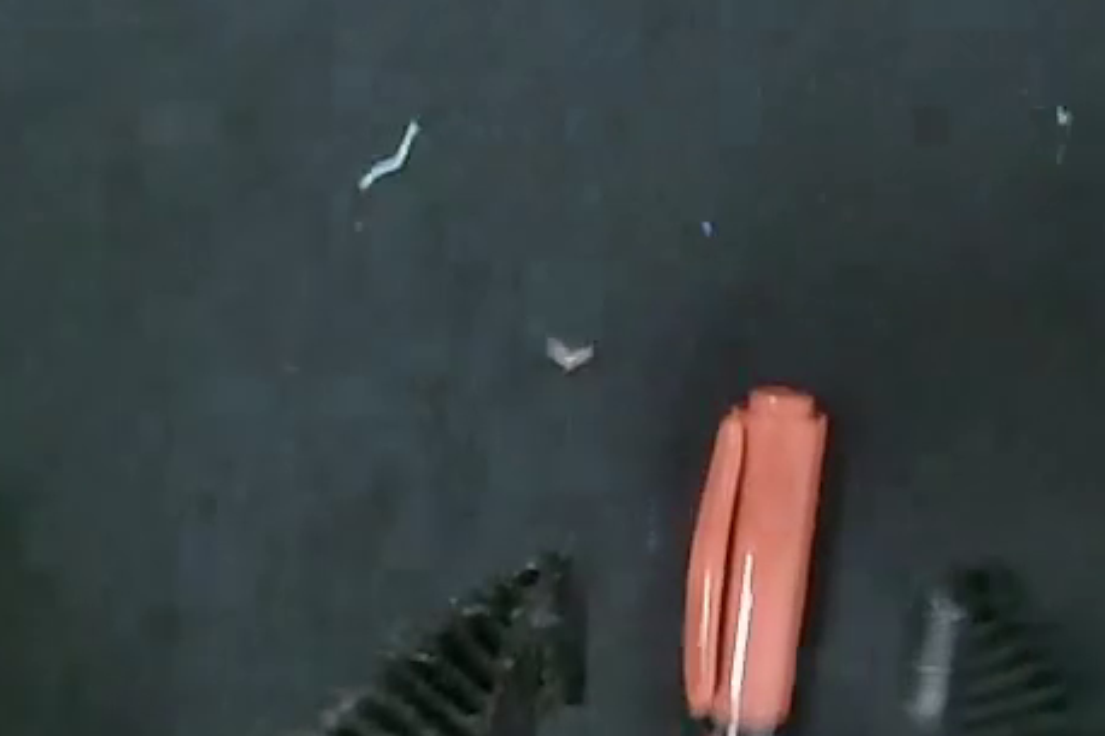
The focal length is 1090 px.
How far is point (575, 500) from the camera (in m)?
0.142
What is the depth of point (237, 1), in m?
0.127
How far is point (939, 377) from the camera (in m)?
0.136
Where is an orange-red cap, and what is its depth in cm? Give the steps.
Position in the image: (746, 585)
Opposite edges: (730, 717), (771, 389)
Span in the image = sqrt((771 - 730)^2 + (717 - 389)^2) = 331 px
Physical span ≈ 4.3 cm
Distance from the camera = focal length * physical span / span in the image = 1090 * 4.3 / 331 = 14.2 cm
